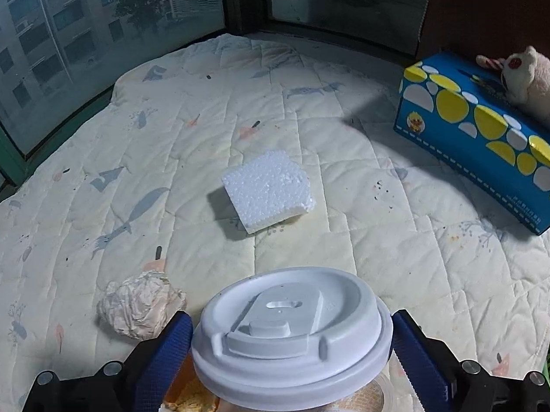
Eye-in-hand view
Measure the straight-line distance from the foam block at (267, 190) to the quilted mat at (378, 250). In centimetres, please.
Around 10cm, point to point.
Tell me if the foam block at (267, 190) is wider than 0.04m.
Yes
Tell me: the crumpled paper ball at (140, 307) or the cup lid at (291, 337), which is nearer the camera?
The cup lid is closer to the camera.
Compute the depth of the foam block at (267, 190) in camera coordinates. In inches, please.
Roughly 8in.
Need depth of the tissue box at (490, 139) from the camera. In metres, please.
Estimated at 0.19m.
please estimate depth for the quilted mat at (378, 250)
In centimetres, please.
About 21cm.
